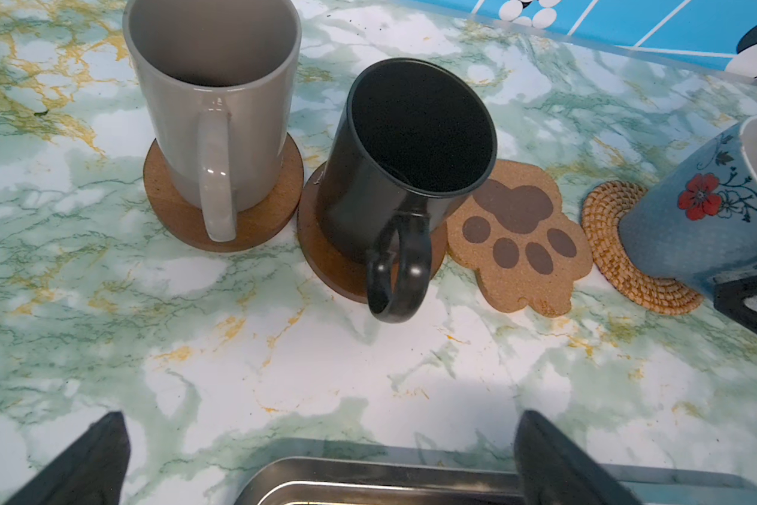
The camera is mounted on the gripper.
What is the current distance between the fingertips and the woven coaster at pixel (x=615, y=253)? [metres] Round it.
0.32
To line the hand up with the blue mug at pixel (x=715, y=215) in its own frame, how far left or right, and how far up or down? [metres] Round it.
right: 0.24, down: 0.03
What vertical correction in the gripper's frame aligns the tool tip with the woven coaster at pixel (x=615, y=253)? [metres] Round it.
down: 0.09
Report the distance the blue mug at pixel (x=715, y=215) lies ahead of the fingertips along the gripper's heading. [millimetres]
151
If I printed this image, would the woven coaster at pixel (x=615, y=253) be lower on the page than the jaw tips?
no
